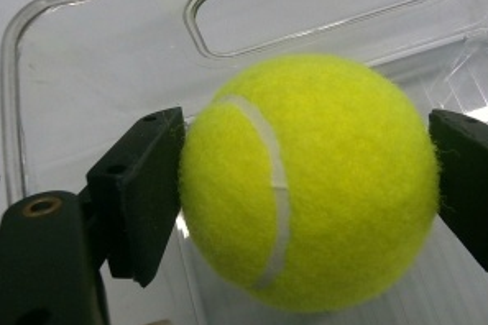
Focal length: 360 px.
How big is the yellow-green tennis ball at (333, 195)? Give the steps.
True span ≈ 6.6 cm
Edges: (203, 114), (418, 249)
Span in the image = sqrt((418 - 203)^2 + (249 - 114)^2) = 254 px
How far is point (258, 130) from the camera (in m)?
0.083
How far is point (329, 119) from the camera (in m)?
0.082
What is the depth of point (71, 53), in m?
0.167
